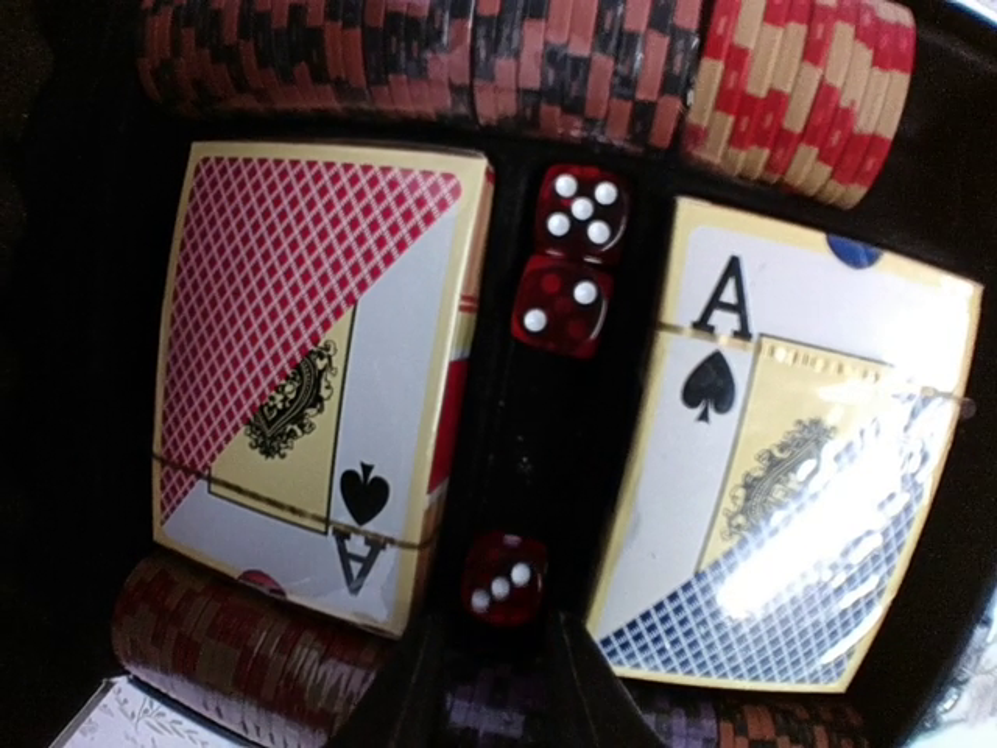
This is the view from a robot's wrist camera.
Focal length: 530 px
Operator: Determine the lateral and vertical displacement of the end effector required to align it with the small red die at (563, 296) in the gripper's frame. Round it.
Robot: To line the gripper up with the small red die at (563, 296) in its own frame, it should move 1 centimetre right and 6 centimetres up.
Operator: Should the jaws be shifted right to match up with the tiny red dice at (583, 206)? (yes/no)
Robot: Yes.
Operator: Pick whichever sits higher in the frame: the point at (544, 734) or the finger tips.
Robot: The finger tips are higher in the frame.
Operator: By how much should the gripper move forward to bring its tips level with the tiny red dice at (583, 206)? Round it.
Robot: About 3 centimetres.
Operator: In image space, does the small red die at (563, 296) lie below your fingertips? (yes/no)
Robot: No.
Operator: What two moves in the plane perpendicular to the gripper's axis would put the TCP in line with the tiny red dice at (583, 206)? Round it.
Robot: The gripper should go 1 centimetre to the right and 7 centimetres up.
